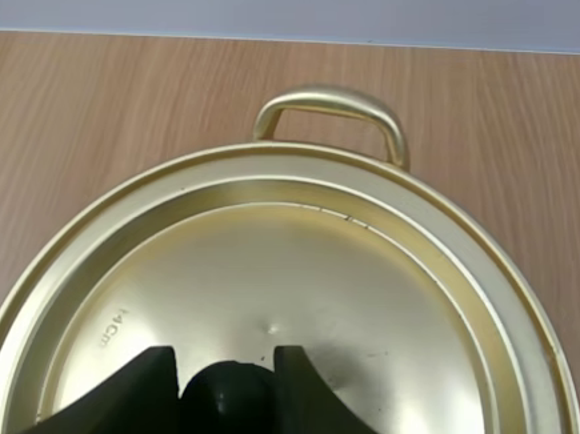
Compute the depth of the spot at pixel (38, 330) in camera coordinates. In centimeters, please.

Approximately 15.5 cm.

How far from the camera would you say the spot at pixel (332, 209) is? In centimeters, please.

The depth is 16.5 cm.

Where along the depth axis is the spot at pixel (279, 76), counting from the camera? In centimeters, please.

About 28.5 cm from the camera.

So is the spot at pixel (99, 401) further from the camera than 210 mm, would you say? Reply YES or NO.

NO

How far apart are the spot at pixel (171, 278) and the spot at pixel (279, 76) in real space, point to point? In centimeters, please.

Approximately 15.9 cm.

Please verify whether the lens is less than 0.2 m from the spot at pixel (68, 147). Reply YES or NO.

NO

